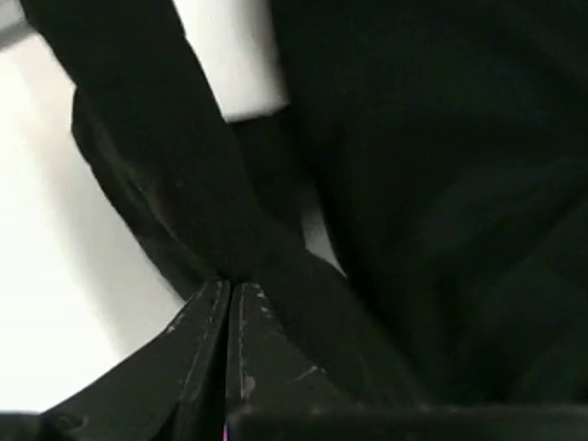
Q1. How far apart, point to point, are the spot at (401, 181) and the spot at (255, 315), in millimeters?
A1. Roughly 201 mm in a straight line.

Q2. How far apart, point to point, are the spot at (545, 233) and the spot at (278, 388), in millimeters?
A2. Roughly 264 mm in a straight line.

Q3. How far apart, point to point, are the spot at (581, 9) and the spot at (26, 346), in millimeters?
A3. Roughly 300 mm in a straight line.

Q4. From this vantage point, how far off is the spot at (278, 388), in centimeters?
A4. Looks like 8.5 cm.

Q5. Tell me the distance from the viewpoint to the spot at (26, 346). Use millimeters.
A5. 297 mm from the camera.

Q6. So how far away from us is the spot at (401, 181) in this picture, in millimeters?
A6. Close to 306 mm.

